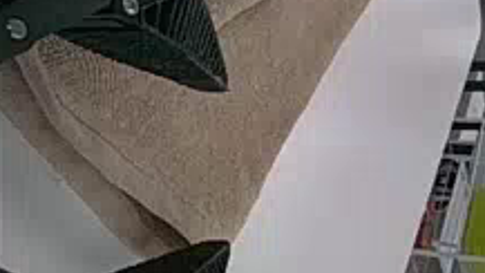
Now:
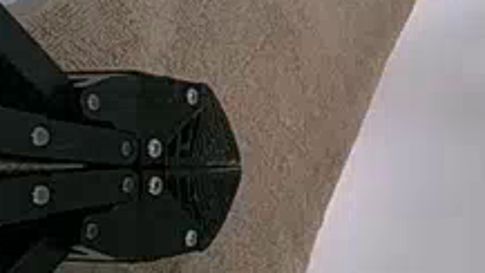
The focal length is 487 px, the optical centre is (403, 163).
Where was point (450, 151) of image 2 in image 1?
[379, 122]
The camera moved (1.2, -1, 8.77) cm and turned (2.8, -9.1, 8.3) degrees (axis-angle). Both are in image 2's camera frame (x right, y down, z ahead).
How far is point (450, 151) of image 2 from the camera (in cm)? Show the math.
Match in image 1: (379, 122)
Lens distortion: small
Corrected for the turn = (379, 122) rotated by (-2.8, 9.1, -8.3) degrees = (452, 144)
Disparity in y = 144 - 151 = -7 px, too small to triangulate
Estimated depth ≈ 51.6 cm
